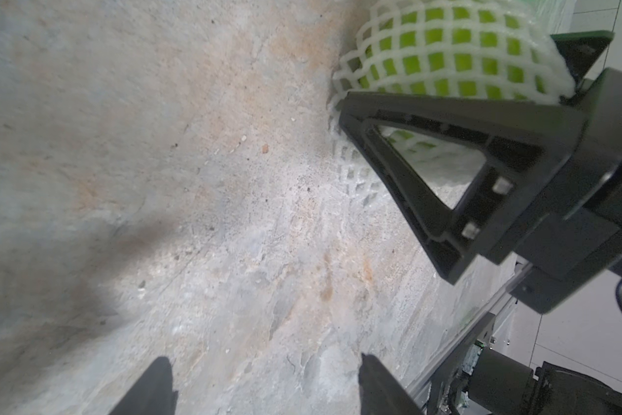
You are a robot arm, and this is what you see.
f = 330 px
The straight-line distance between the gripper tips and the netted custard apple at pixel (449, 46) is 13 cm.
